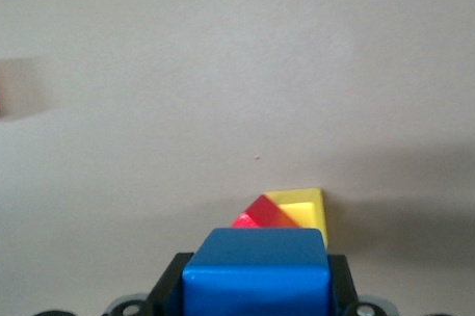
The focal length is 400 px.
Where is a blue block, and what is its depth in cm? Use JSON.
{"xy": [256, 284], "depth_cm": 12.9}
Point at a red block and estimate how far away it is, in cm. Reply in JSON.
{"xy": [262, 214], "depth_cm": 27.3}
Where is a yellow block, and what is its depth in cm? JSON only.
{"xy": [301, 204], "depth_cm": 29.8}
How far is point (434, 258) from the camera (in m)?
0.319
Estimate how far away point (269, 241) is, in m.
0.158
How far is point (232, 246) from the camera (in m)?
0.152
